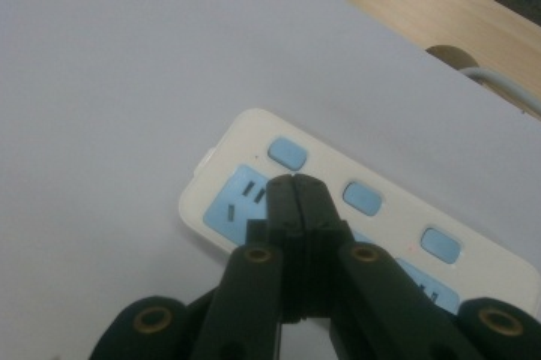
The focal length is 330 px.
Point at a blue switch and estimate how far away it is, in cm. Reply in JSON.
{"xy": [441, 243], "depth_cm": 15.3}
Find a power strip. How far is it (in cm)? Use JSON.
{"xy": [462, 267], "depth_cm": 15.0}
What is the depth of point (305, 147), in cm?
16.4
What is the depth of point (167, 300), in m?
0.062
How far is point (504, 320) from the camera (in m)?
0.056
